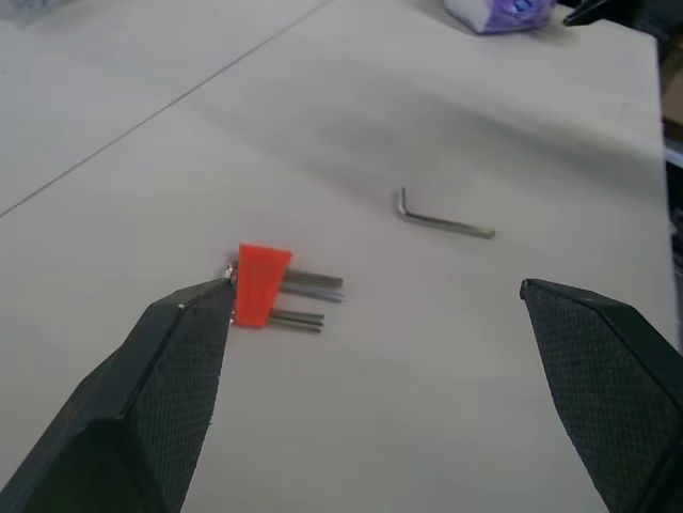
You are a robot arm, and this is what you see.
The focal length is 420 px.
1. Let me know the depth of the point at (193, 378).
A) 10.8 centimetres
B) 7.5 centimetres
B
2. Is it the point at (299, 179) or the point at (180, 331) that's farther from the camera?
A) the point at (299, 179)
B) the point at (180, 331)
A
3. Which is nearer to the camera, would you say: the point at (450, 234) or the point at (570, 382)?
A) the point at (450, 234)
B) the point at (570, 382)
B
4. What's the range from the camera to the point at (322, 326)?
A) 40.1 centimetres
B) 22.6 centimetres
B
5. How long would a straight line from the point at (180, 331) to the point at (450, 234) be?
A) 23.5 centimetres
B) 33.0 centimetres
A
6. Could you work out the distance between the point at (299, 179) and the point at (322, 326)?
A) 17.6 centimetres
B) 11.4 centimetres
B
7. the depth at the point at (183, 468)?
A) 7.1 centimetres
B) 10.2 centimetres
A
